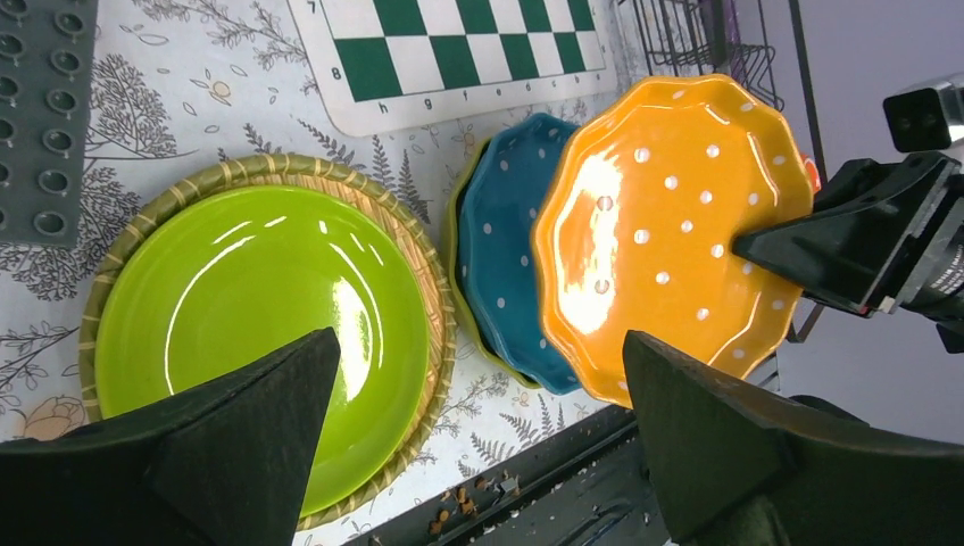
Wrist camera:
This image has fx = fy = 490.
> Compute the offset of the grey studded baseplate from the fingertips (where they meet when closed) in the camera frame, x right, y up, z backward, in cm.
-16.6, 11.5, -3.8
